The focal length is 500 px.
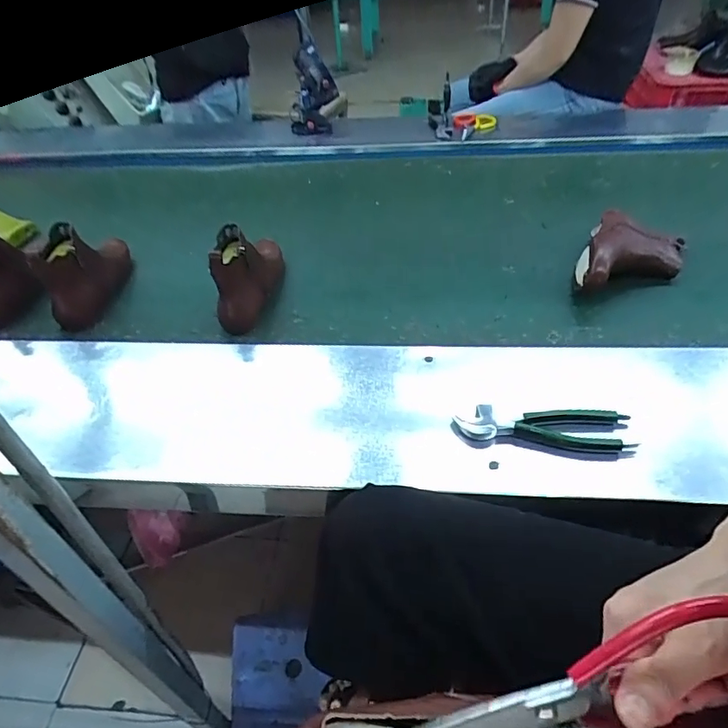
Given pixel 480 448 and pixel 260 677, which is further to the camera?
pixel 260 677

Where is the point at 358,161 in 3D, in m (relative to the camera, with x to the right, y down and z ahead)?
(-0.014, -0.510, 1.251)

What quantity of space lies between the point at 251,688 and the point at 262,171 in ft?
3.641

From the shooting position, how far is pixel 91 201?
115.6 centimetres

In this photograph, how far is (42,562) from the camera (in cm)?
39.4

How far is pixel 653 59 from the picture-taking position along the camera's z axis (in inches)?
72.78

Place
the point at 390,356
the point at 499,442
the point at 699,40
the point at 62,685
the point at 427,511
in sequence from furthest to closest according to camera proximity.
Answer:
the point at 699,40, the point at 62,685, the point at 390,356, the point at 499,442, the point at 427,511

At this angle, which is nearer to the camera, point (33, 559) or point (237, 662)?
point (33, 559)

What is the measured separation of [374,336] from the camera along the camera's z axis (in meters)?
0.752

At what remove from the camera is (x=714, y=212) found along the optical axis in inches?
42.79

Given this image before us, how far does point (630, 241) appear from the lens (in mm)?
788

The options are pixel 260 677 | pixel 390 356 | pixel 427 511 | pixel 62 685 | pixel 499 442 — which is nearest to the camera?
pixel 427 511

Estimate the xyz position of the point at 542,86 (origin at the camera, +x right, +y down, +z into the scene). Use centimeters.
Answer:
(48.3, -75.2, 134.5)

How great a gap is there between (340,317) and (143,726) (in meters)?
0.956

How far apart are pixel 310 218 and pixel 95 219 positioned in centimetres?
49.9

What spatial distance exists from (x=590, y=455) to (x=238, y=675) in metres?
0.735

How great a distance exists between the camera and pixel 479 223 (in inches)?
41.11

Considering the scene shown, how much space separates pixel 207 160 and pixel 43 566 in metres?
1.141

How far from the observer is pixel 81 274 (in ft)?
2.584

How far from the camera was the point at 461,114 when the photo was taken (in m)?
1.377

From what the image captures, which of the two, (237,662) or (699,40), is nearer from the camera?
(237,662)

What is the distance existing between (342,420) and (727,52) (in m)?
2.339

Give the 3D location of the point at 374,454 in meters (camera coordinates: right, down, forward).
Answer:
(0.012, 0.103, 0.565)
